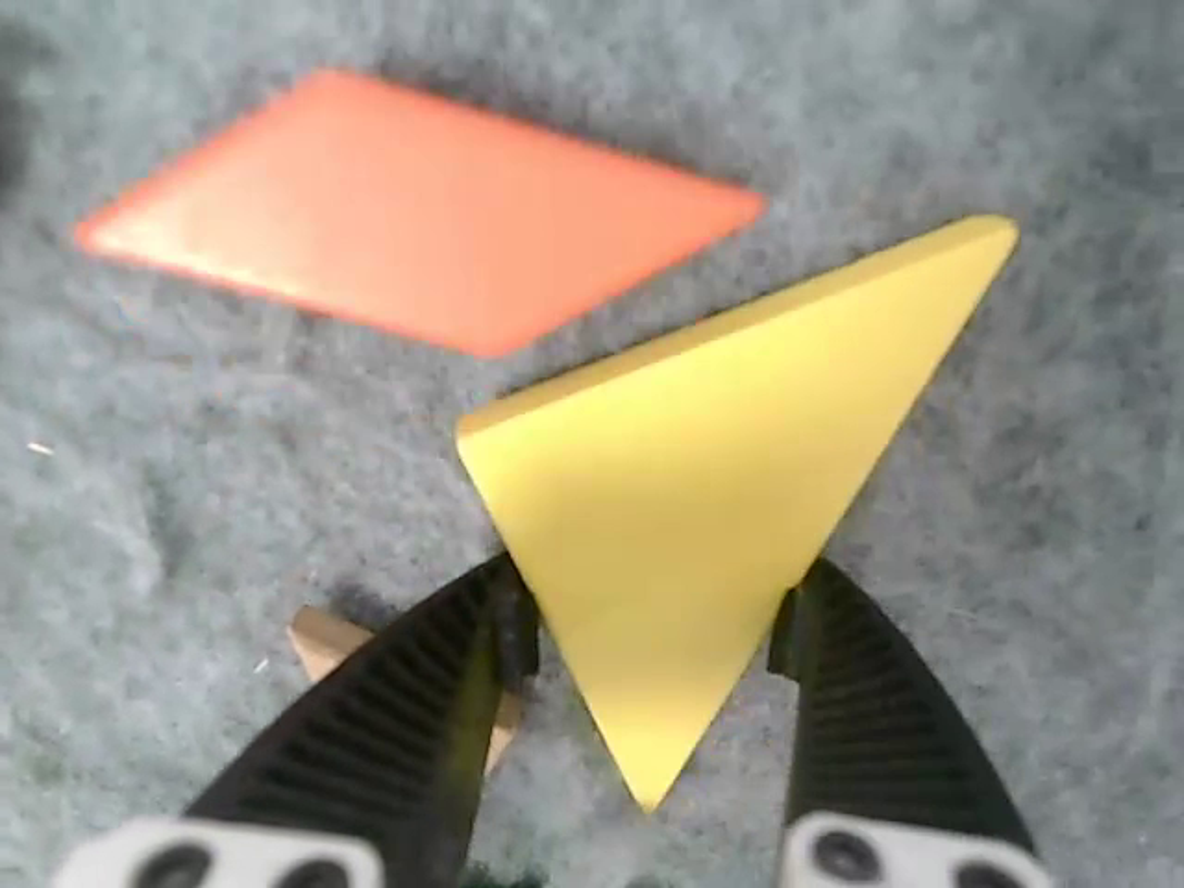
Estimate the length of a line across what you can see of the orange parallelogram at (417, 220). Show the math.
Real span ~ 2.6 cm
Opposite edges: (389, 329), (449, 102)
Span in pixels = sqrt((449 - 389)**2 + (329 - 102)**2) = 235 px
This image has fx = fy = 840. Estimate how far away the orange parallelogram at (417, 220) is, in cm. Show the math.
Depth = focal length * real span / span in pixels = 840 * 2.6 / 235 = 9.3 cm
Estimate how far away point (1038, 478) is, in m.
0.117
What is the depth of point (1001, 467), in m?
0.117
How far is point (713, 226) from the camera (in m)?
0.095
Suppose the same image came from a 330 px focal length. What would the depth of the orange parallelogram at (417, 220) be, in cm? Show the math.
Depth = focal length * real span / span in pixels = 330 * 2.6 / 235 = 3.7 cm
